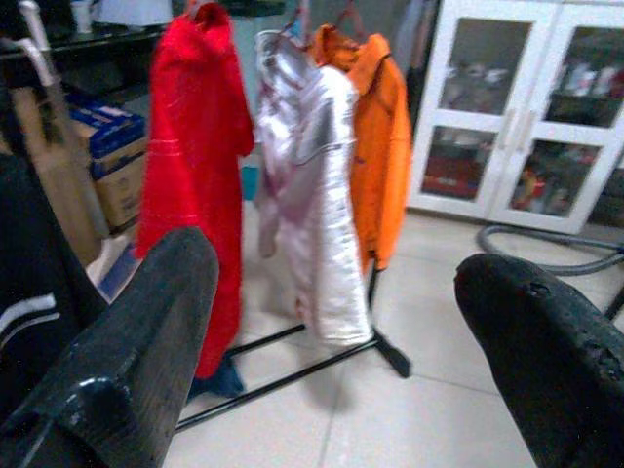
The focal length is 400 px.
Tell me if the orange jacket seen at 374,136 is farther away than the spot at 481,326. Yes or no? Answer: yes
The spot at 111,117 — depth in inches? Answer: 46.5 in
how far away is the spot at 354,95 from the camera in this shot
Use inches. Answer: 21.7 in
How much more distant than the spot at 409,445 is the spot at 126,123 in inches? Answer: 13.8 in
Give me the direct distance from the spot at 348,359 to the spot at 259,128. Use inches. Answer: 25.1 in
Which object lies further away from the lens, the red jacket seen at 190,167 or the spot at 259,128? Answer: the spot at 259,128
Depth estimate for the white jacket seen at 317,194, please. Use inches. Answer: 22.0 in
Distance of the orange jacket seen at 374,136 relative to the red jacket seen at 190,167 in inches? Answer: 10.7 in
